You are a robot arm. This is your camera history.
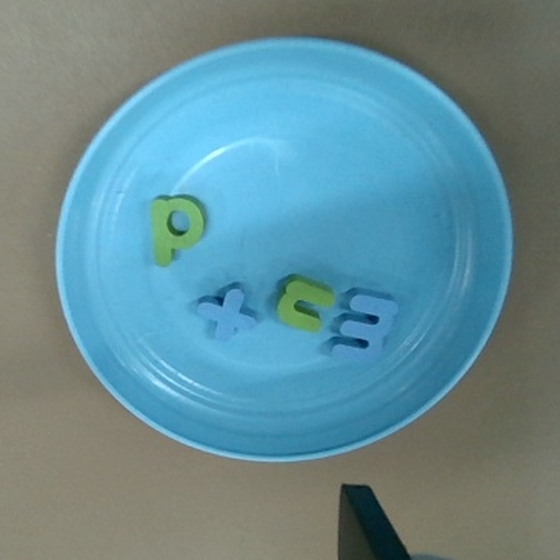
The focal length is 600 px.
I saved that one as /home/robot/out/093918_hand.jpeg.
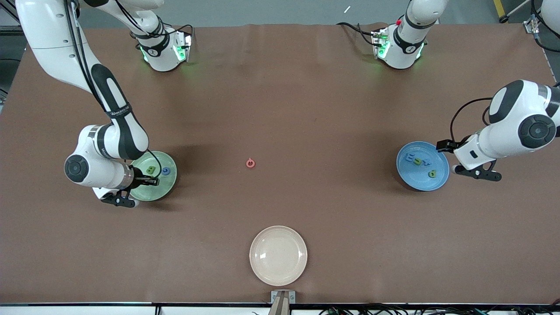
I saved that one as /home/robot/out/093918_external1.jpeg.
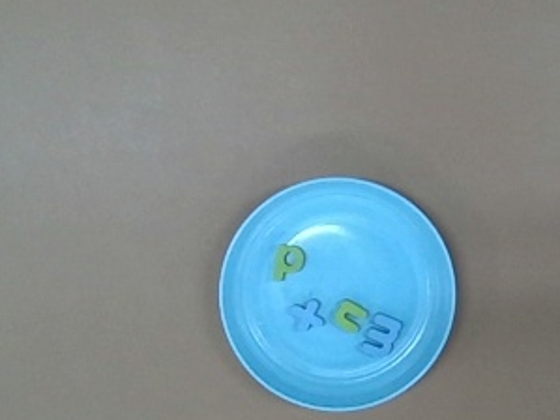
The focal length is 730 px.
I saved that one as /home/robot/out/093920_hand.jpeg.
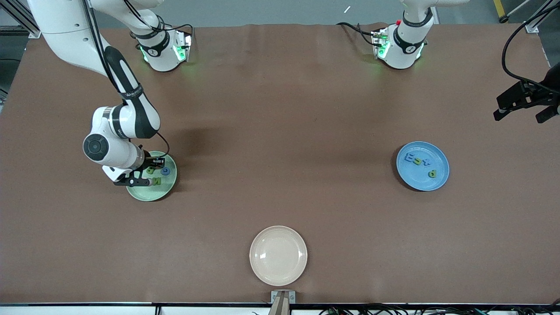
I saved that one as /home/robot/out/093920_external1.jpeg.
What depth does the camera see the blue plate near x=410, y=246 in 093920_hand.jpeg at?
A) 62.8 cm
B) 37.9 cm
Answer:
A) 62.8 cm
